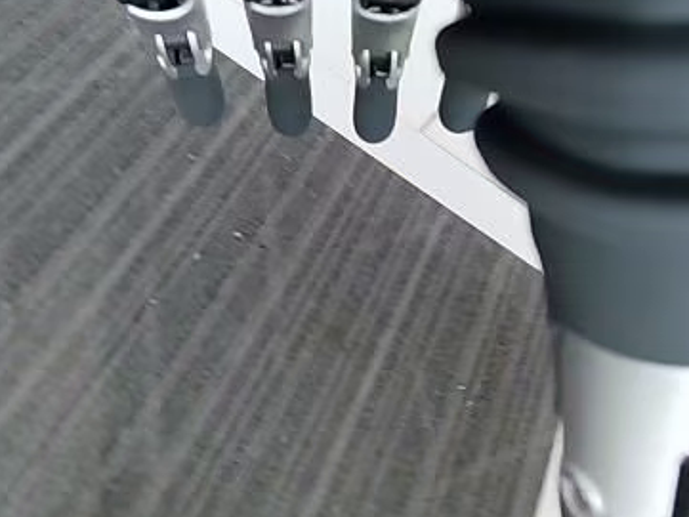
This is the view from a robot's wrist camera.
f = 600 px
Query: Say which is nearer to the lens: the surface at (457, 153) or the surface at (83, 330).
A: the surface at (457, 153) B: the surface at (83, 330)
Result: B
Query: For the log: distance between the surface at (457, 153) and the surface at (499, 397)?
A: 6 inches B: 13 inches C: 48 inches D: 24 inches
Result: B
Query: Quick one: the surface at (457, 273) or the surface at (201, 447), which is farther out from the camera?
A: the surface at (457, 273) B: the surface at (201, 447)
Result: A
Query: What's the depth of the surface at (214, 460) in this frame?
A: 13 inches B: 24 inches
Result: B
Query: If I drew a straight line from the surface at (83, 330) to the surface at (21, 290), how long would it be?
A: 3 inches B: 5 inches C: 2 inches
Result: A
